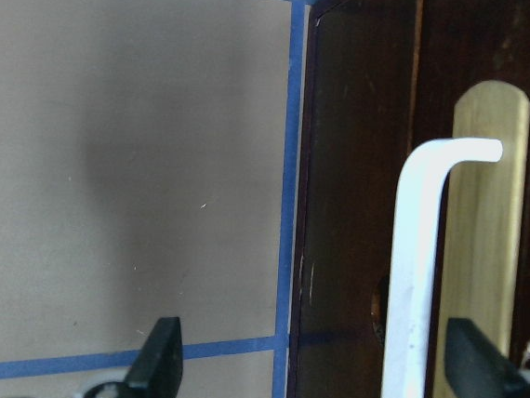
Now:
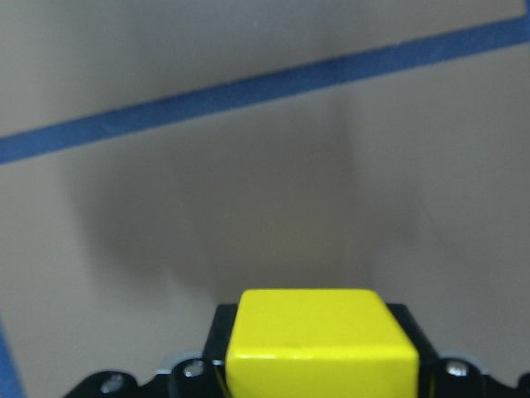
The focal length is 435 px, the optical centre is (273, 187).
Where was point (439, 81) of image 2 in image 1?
out of view
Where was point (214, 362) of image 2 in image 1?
on the gripper
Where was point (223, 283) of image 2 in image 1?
out of view
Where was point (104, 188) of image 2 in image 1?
out of view
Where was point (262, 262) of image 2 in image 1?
out of view
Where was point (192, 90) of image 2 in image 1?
out of view
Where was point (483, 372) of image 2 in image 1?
on the gripper
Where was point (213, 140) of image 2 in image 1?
out of view
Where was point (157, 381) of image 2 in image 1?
on the gripper
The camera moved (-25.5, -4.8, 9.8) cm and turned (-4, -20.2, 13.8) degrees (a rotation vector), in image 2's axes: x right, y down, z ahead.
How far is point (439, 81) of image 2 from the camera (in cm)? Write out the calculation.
Match in image 1: out of view, so can't triangulate
Estimated depth ≈ 16.5 cm
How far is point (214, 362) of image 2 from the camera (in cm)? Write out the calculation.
Match in image 1: it moves with the camera, so can't triangulate
Estimated depth ≈ 11.3 cm
